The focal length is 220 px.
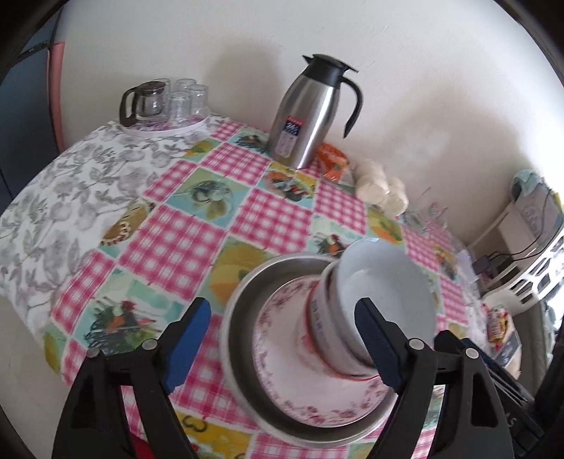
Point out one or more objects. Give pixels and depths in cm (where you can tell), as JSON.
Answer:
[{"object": "small glass teapot", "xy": [162, 102]}, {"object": "steel plate", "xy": [240, 318], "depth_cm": 20.0}, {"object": "floral plate", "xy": [279, 325], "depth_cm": 22.7}, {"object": "bowls", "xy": [384, 282], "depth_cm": 18.6}]

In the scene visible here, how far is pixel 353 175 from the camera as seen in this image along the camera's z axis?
1.680 ft

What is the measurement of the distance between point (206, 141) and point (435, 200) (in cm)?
59.1

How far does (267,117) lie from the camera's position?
1.849 ft

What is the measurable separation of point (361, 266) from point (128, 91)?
23.81 inches

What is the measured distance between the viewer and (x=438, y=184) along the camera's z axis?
1.836 ft

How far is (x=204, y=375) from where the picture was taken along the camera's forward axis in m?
0.196

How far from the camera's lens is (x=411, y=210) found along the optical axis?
0.535 m

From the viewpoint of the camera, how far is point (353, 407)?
0.176 m

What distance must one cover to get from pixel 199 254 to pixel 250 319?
13.2 cm

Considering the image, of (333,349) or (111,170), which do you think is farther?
(111,170)

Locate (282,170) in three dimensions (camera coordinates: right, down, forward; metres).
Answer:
(0.004, -0.165, 0.471)

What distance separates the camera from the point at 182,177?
360 mm

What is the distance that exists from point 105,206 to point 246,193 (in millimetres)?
260

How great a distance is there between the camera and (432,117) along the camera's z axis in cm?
42.3

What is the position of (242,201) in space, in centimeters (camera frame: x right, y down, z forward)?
(-6.8, -7.3, 37.3)

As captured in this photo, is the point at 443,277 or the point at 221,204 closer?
the point at 221,204

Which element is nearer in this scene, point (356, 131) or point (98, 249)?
point (98, 249)
